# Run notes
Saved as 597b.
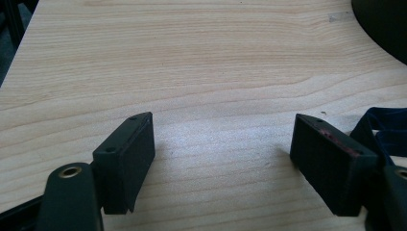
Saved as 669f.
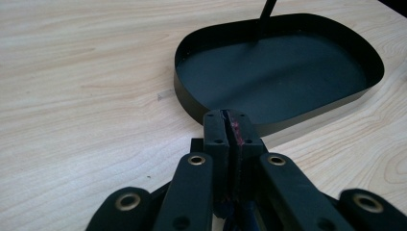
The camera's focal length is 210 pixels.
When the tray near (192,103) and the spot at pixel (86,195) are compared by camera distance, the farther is the tray near (192,103).
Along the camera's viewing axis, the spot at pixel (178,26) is 30.7 cm out.
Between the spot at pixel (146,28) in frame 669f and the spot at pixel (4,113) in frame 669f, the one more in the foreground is the spot at pixel (4,113) in frame 669f.
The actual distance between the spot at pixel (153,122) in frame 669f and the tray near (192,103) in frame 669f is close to 4.4 cm.
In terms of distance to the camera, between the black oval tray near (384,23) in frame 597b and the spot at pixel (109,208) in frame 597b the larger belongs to the black oval tray near (384,23) in frame 597b.
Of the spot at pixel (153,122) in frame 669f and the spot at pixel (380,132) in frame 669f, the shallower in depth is the spot at pixel (153,122) in frame 669f.
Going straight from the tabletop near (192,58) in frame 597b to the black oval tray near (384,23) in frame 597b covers 12.9 cm.
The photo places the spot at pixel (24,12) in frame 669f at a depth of 27.0 cm.
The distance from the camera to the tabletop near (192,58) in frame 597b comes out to 13.7 cm.
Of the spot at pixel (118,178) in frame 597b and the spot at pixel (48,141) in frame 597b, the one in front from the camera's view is the spot at pixel (118,178) in frame 597b.
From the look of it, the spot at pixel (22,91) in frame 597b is 12.2 cm from the camera.
